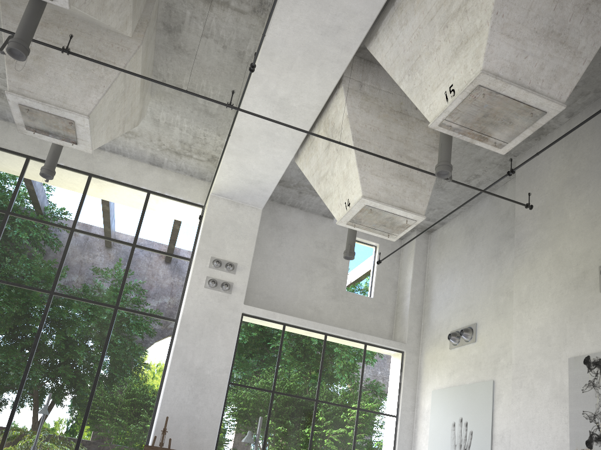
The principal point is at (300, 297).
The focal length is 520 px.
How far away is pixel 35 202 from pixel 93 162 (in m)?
16.7

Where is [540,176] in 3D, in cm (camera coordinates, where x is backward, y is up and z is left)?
(-1031, 241, -481)

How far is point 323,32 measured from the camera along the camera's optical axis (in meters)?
7.92

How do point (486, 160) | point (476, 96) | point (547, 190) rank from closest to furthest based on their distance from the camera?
point (476, 96) < point (547, 190) < point (486, 160)

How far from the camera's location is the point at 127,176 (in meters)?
13.6

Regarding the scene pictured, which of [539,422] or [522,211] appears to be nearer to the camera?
[539,422]

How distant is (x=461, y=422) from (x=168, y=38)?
9888 mm

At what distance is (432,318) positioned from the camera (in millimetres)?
13851

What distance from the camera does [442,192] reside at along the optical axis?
13.0 meters

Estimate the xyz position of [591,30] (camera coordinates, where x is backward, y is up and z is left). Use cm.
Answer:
(-583, 301, -330)

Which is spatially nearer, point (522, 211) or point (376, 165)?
point (376, 165)

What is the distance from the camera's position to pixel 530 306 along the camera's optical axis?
9.68 meters

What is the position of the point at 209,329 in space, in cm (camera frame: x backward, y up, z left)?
(-1237, -79, 218)

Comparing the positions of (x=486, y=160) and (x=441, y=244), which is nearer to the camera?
(x=486, y=160)

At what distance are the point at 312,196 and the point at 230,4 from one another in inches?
241

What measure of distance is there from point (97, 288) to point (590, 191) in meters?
24.7

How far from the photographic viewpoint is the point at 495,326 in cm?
1124

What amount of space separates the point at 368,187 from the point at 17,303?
19163 millimetres

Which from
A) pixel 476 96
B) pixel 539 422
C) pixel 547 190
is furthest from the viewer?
pixel 547 190

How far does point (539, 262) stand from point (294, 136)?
17.7 ft

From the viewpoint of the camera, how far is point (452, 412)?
11.9 meters

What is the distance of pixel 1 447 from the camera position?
1106 centimetres

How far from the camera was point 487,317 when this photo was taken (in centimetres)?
1159
